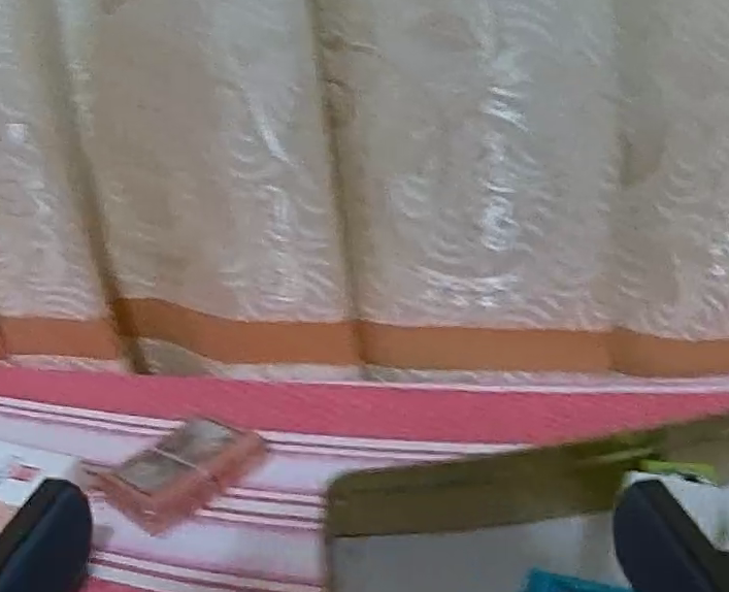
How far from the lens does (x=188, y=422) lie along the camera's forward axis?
0.999 feet

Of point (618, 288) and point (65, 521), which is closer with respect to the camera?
point (65, 521)

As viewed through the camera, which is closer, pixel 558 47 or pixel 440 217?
pixel 558 47

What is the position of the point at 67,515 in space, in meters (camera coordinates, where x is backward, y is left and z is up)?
(-0.095, 0.051, -0.038)

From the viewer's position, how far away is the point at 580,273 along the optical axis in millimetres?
346

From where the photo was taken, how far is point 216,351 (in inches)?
15.14

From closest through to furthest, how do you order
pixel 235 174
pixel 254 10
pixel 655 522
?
1. pixel 655 522
2. pixel 254 10
3. pixel 235 174

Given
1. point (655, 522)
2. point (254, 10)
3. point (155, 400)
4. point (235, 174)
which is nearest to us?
point (655, 522)

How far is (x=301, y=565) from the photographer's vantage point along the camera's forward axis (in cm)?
23.8

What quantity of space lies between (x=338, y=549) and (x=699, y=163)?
0.282m

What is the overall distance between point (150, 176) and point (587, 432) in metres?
0.286

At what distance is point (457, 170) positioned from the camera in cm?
32.8

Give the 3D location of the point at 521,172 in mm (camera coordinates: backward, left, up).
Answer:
(-322, -83, 65)

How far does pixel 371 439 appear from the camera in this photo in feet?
1.056

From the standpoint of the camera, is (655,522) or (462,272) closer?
(655,522)

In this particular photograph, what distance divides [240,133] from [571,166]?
17.5 centimetres

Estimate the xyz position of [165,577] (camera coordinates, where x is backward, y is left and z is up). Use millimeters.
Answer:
(-229, 81, -114)

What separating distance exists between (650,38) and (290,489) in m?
0.303

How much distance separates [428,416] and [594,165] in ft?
0.537

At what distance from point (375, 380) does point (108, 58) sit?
0.835 ft

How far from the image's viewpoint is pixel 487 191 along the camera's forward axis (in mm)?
330

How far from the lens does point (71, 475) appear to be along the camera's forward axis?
25.2 cm

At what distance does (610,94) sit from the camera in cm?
29.9
